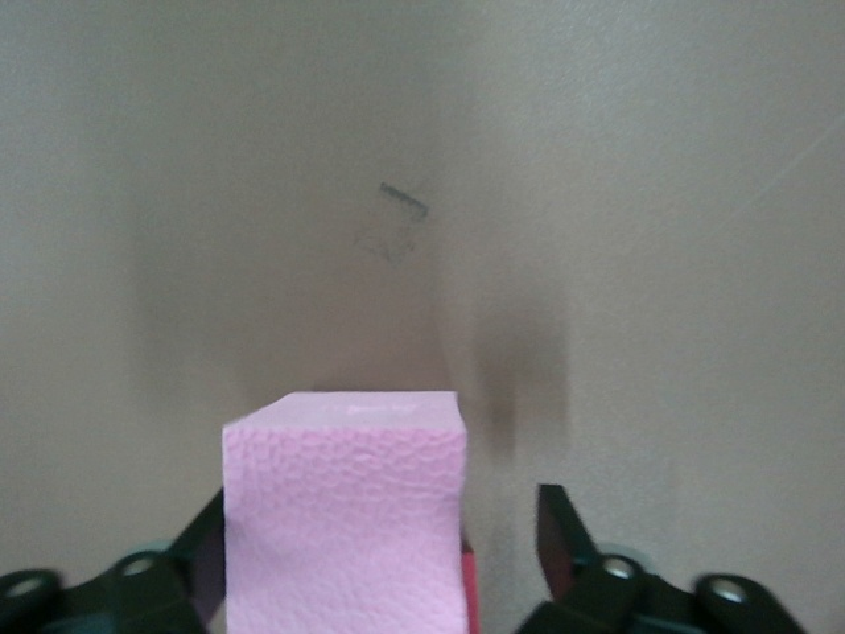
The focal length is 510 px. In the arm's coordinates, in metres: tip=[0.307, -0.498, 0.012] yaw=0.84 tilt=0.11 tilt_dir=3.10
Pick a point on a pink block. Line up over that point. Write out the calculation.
Pink block: pixel (347, 510)
Spot straight below the gripper: (394, 516)
Gap right in the image ≈ -0.006 m
Gap up in the image ≈ 0.016 m
Image right, in the arm's axes = (cos(yaw), sin(yaw)) = (cos(0.84), sin(0.84)) = (0.667, 0.745)
Image up, in the arm's axes = (-sin(yaw), cos(yaw)) = (-0.745, 0.667)
Move = gap right * image right + gap up * image up = -0.006 * (0.667, 0.745) + 0.016 * (-0.745, 0.667) = (-0.016, 0.006) m
Target = tip + move = (0.307, -0.498) + (-0.016, 0.006) = (0.291, -0.492) m
Distance to move = sqrt((-0.016)^2 + 0.006^2) = 0.017 m
Lined up to begin with (within 0.02 m)? 0.017 < 0.02, so yes
